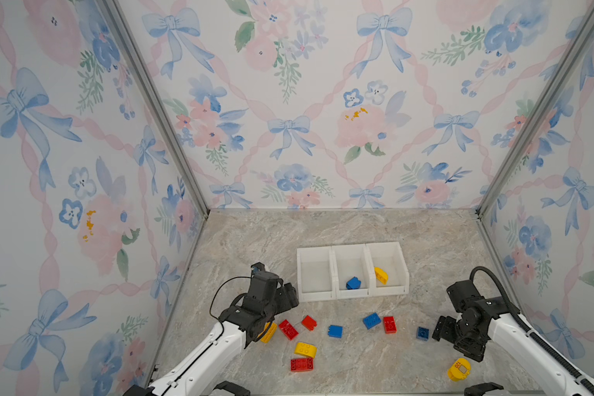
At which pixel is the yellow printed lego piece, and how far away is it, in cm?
(461, 368), 80.6 cm
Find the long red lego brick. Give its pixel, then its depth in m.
(289, 330), 0.886 m
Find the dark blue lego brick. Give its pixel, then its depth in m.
(422, 334), 0.883 m
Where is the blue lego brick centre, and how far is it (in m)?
(334, 331), 0.908 m
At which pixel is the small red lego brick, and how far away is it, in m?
(307, 321), 0.921 m
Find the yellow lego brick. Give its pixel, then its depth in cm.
(310, 350), 85.8 cm
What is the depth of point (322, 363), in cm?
84.0
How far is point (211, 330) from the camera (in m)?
0.557
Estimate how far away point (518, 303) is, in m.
1.015
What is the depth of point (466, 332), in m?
0.677
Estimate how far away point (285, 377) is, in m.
0.820
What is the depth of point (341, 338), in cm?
89.1
